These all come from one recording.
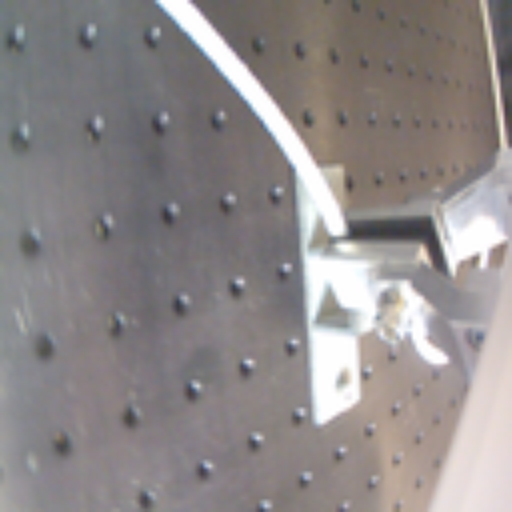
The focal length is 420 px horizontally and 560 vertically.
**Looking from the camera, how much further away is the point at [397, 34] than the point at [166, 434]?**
96mm

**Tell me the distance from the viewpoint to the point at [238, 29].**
167mm

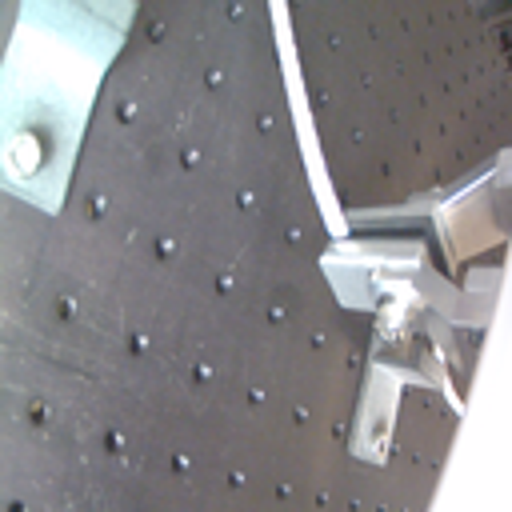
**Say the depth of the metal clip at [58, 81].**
109mm

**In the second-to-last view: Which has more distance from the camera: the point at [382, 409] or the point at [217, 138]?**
the point at [382, 409]

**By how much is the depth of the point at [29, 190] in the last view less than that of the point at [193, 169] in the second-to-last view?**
49mm

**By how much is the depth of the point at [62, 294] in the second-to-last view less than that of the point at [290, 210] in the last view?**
40mm

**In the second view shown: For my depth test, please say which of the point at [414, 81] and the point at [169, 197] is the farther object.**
the point at [414, 81]

